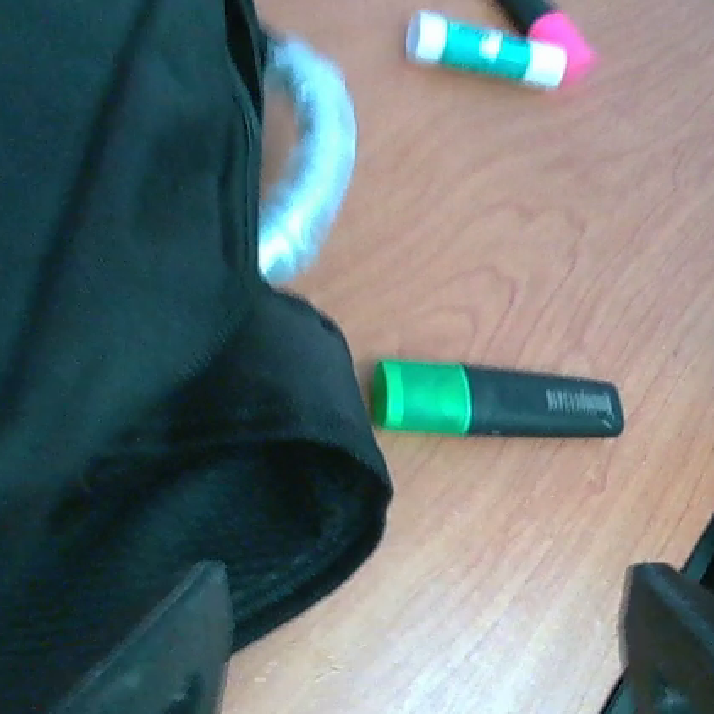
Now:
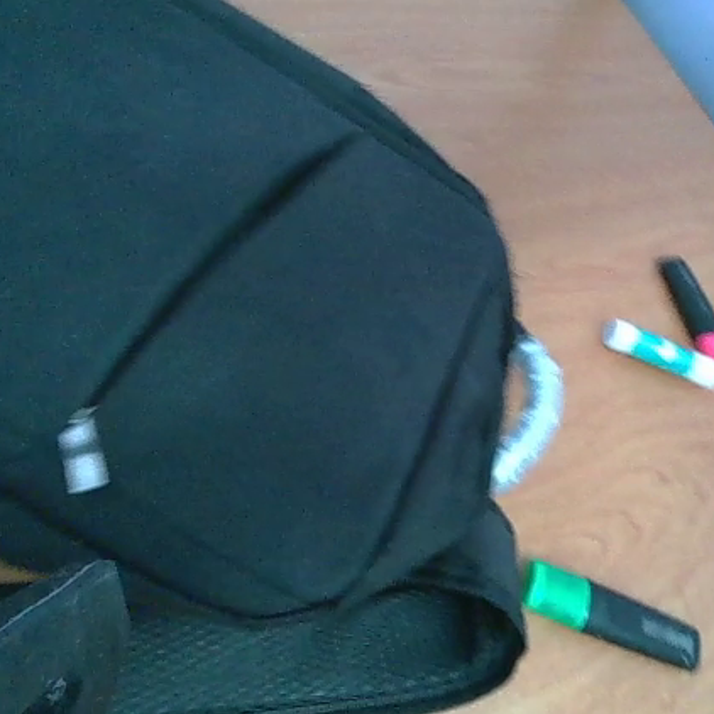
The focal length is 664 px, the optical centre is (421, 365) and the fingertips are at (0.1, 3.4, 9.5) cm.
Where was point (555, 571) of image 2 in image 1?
[416, 367]
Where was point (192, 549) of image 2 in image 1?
out of view
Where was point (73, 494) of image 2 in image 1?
out of view
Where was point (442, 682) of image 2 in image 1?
[285, 577]
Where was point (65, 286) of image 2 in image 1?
out of view
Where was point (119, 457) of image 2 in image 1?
out of view
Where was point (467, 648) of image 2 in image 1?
[307, 517]
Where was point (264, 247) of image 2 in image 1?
out of view
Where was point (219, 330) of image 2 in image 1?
out of view
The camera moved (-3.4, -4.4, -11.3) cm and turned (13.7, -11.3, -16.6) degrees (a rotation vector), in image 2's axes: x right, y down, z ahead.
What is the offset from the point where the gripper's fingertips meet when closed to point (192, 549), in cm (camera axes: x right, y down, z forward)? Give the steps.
In image 1: out of view, so can't triangulate
Depth by eye ≈ 20.9 cm
Right of the camera = (x - centre x) * depth / focal length = (192 - 421) * 20.9 / 664 = -7.2 cm
Down from the camera = (y - centre y) * depth / focal length = (549 - 365) * 20.9 / 664 = 5.8 cm
From the fingertips = (right, down, depth) - fingertips = (-7.2, 5.8, 20.9) - (0.1, 3.4, 9.5) = (-7.3, 2.4, 11.4) cm
Between the fingers? no
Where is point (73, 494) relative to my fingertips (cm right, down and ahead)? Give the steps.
In image 1: out of view, so can't triangulate
Depth by eye ≈ 20.5 cm
Right of the camera ≈ -10.9 cm
Down from the camera ≈ 4.0 cm
From the fingertips = (right, down, depth) - fingertips = (-10.9, 4.0, 20.5) - (0.1, 3.4, 9.5) = (-11.0, 0.6, 11.0) cm
Between the fingers? no
